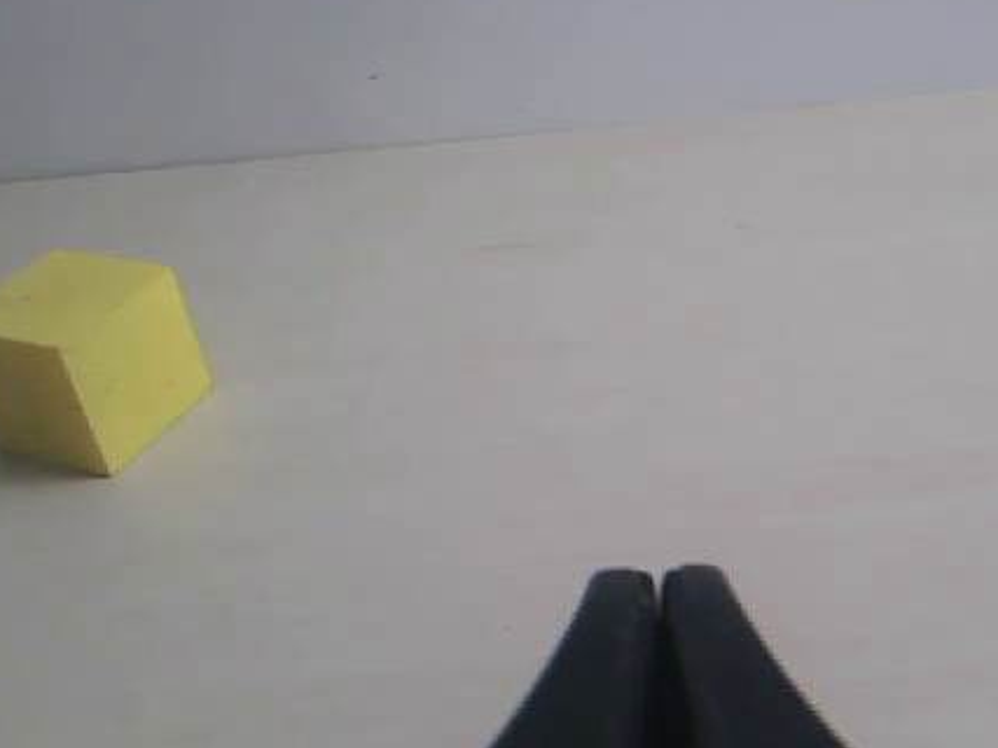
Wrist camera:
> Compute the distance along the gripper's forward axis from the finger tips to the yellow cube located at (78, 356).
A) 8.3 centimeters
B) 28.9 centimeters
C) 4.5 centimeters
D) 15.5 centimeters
B
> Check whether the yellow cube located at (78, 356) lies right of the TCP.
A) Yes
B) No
B
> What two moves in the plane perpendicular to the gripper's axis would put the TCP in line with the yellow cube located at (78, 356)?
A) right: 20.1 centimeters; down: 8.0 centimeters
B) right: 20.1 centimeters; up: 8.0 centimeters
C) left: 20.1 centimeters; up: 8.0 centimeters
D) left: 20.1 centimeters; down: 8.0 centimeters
D
